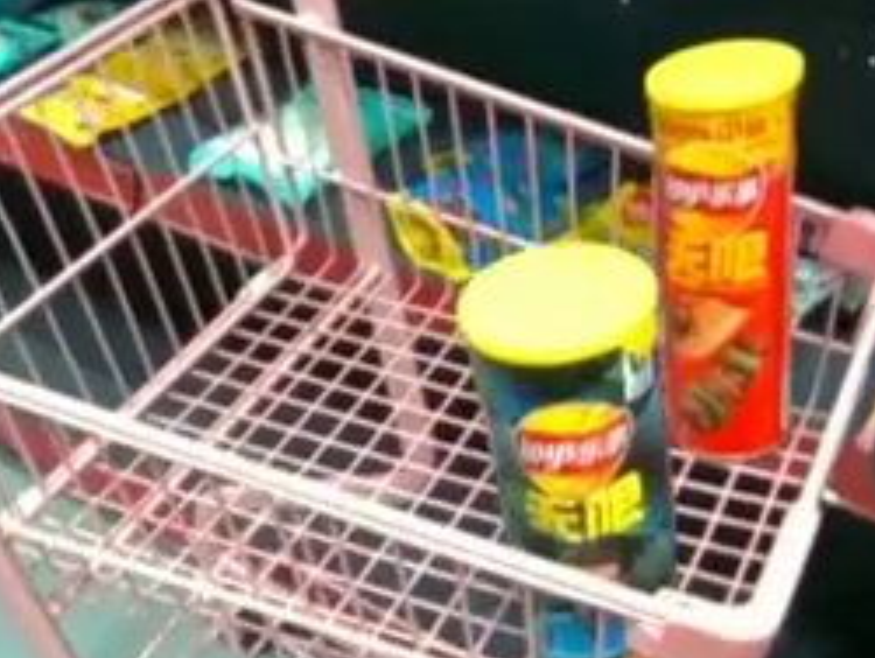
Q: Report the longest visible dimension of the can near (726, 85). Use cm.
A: 20.6 centimeters
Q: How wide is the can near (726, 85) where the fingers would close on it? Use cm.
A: 6.1 centimeters
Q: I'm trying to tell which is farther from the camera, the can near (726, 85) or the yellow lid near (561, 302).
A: The can
